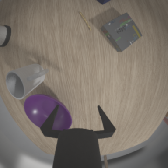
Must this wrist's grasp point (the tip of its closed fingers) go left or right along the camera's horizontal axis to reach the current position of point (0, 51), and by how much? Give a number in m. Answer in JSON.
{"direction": "left", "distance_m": 0.331}

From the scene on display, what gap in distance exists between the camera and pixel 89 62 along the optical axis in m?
0.202

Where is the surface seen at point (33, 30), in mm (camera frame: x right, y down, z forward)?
(-147, -162, 155)

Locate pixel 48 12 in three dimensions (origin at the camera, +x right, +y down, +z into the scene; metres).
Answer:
(-0.101, -0.215, 0.136)

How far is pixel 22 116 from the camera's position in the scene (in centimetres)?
27.8

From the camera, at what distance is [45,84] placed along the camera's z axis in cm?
22.1

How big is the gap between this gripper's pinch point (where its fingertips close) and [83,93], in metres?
0.081

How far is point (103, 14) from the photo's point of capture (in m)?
0.149

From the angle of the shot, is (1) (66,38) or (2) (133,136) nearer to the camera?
(1) (66,38)

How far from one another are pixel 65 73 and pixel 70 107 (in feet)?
0.391

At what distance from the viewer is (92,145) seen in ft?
0.202

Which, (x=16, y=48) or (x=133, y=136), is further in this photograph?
(x=133, y=136)

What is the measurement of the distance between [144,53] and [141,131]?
53.0cm

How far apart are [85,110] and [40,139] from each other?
1.393ft

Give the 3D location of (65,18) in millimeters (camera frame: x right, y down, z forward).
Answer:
(-48, -181, 152)

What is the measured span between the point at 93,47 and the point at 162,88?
40.3 cm

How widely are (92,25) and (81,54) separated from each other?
0.091 metres

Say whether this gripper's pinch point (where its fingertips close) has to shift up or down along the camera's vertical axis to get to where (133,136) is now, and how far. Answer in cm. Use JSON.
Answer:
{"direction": "down", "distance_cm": 33.7}

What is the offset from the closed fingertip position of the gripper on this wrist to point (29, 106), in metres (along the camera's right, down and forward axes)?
(-0.178, 0.031, 0.052)

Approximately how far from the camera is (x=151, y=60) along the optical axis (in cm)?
20.0

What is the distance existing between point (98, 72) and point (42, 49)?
0.571 feet

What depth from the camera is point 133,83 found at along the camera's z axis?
230 millimetres

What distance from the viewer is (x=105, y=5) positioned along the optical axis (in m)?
0.137

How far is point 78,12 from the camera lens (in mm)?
146
